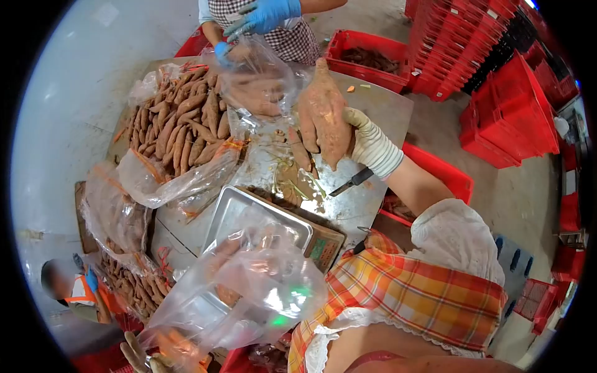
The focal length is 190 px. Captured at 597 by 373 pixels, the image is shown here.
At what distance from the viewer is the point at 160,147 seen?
58.2 cm

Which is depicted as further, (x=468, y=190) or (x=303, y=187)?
(x=468, y=190)

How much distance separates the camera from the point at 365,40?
3.703 feet

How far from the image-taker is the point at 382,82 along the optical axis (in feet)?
3.75

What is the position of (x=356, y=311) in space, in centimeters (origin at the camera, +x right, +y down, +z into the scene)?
(7.0, 16.6, 20.5)

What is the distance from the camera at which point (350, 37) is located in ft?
3.78

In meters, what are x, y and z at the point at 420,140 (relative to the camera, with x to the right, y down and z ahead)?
(0.823, -0.320, 1.126)

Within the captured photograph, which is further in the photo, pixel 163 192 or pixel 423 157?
pixel 423 157

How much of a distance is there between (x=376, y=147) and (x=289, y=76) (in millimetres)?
406

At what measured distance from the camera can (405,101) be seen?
1.676ft

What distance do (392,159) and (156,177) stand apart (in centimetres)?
69.5

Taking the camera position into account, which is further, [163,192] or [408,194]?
[163,192]

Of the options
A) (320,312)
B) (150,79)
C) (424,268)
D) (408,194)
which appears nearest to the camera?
(424,268)

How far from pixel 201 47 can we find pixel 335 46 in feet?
3.88

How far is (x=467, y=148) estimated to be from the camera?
99.2cm

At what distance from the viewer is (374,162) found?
1.009 ft

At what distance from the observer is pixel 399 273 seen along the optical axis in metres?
0.19

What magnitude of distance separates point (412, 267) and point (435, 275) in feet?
0.12

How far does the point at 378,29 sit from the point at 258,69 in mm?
1764

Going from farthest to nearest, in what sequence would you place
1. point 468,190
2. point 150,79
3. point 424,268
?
point 468,190
point 150,79
point 424,268

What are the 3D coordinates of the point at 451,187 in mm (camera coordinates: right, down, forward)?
(848, 9, 845)

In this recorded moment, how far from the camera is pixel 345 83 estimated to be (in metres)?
0.56

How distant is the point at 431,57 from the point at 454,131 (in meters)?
0.56
